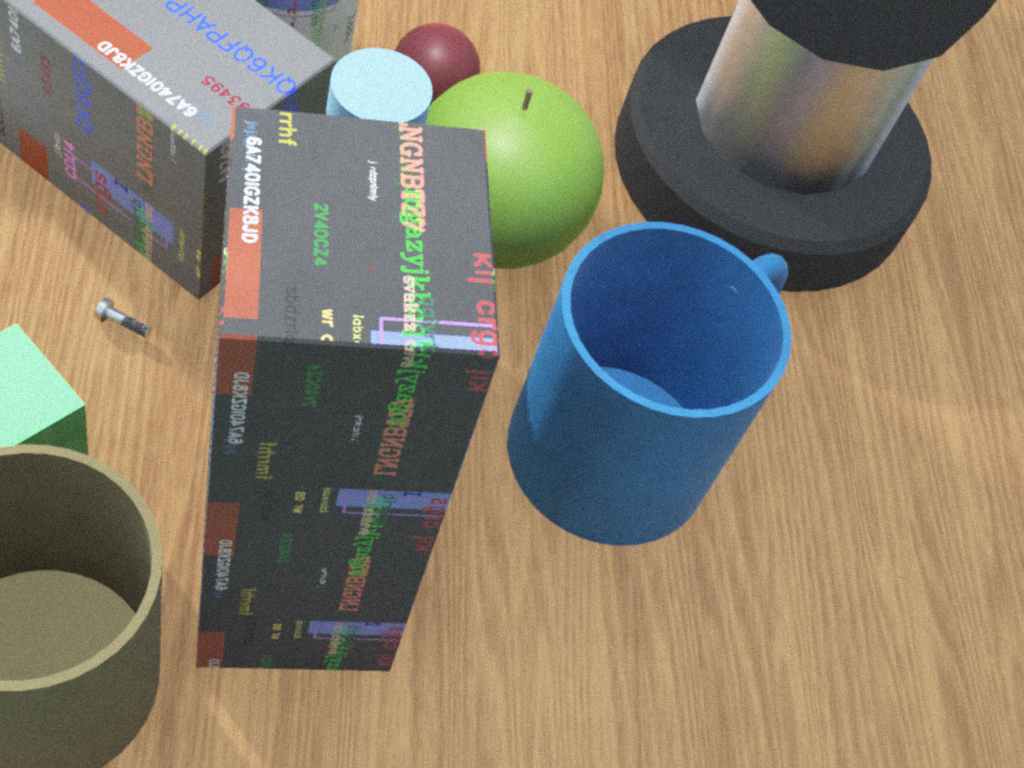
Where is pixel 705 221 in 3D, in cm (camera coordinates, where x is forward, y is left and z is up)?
(63.8, -8.2, 6.9)

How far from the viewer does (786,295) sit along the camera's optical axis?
0.663 m

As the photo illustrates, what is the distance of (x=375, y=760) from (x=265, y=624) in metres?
0.064

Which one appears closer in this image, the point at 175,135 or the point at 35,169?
the point at 175,135

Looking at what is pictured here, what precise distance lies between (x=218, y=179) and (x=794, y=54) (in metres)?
0.231

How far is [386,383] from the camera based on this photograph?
14.64 inches

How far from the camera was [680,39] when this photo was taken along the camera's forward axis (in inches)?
27.08

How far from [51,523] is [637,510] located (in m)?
0.207

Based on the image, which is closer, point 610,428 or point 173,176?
point 610,428

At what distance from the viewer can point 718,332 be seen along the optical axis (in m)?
0.572

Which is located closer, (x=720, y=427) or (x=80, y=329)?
(x=720, y=427)

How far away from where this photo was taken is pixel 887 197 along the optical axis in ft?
2.163

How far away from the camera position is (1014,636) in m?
0.591

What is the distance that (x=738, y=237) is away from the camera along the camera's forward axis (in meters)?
0.636

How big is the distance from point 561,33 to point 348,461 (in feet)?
1.247

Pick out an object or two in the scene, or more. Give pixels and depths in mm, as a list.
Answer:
- box (340, 381): 370 mm

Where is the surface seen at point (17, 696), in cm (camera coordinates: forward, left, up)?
(41.7, 13.8, -8.7)

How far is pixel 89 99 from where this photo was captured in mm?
553
